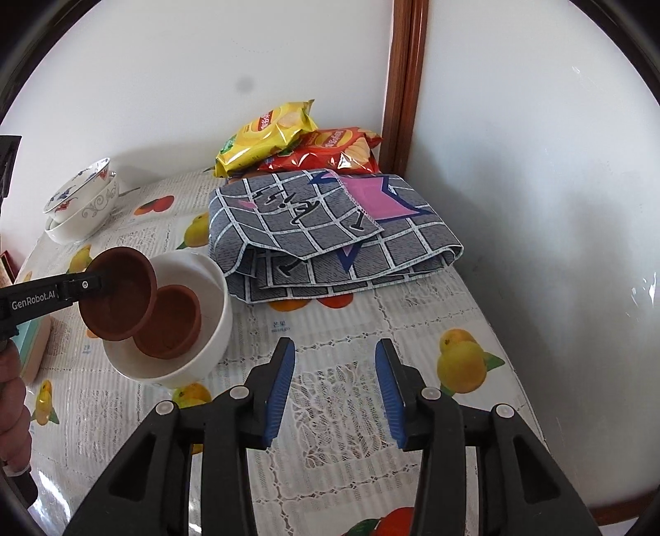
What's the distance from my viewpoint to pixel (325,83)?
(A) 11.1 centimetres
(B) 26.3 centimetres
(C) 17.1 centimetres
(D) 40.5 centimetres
D
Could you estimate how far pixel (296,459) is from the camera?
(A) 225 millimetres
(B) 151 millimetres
B
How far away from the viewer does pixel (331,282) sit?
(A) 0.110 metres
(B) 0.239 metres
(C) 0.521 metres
B
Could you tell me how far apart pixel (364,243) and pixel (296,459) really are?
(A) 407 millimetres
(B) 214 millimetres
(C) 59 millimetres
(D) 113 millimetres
B
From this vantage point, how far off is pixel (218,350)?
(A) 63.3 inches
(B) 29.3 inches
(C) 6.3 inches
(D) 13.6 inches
C
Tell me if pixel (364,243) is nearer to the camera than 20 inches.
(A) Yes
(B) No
A
